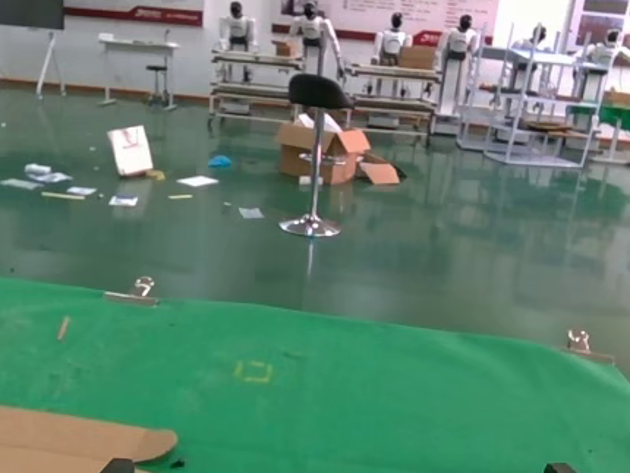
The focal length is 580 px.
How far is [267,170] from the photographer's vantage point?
3.925 metres

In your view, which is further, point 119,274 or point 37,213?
point 37,213

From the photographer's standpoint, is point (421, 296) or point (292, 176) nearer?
point (421, 296)

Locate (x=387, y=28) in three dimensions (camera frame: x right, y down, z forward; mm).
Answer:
(600, -1728, 4751)

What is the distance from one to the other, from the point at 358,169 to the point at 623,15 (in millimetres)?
2378

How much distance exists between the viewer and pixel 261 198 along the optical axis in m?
3.394

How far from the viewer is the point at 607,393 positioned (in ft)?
2.122

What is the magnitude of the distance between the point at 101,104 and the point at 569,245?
4.056 metres

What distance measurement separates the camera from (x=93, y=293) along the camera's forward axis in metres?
0.775

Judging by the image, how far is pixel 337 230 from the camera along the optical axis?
299.9 cm

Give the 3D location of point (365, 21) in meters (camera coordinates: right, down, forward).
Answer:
(0.419, -1.792, 4.753)

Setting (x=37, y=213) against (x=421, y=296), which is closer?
(x=421, y=296)

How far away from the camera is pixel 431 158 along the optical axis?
447.6 cm

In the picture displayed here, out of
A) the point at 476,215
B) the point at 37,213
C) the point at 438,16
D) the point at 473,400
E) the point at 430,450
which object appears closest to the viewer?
the point at 430,450

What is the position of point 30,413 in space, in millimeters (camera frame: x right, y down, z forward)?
(-265, 165, 526)

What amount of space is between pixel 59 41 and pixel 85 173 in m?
2.031

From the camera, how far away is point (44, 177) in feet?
11.416

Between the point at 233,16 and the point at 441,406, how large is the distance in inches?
184.32

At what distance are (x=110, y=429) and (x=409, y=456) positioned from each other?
272 mm

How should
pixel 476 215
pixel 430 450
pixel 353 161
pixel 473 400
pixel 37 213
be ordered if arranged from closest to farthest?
pixel 430 450 → pixel 473 400 → pixel 37 213 → pixel 476 215 → pixel 353 161

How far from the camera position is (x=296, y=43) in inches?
185.99

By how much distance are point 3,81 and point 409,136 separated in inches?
146.24

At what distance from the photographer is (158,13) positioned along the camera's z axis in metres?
4.820
